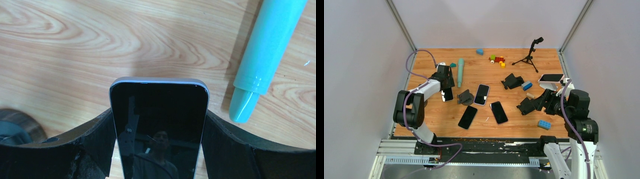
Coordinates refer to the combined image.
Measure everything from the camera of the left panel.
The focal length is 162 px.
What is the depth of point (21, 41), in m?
0.18
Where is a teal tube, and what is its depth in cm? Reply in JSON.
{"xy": [261, 56], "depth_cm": 14.7}
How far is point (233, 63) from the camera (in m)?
0.18
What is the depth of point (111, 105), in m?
0.12
